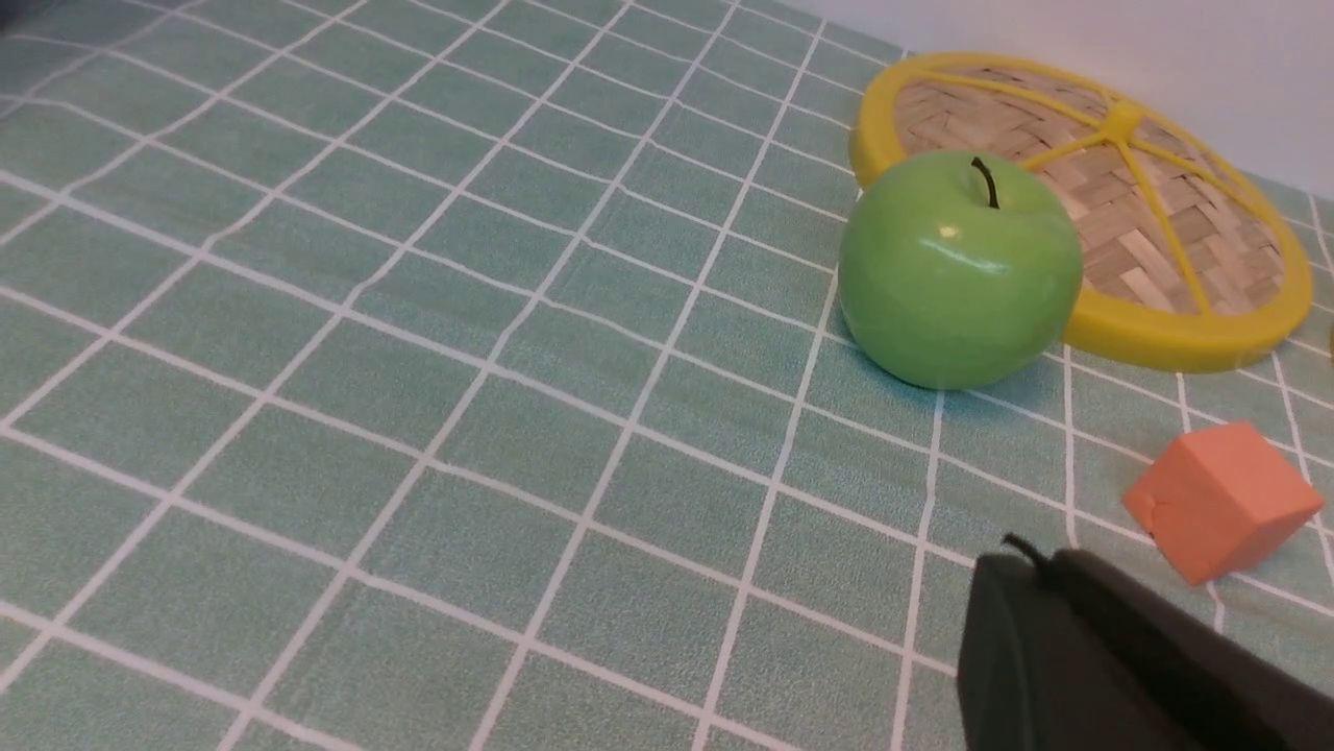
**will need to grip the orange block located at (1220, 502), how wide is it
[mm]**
48 mm

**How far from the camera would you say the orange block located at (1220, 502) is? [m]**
0.288 m

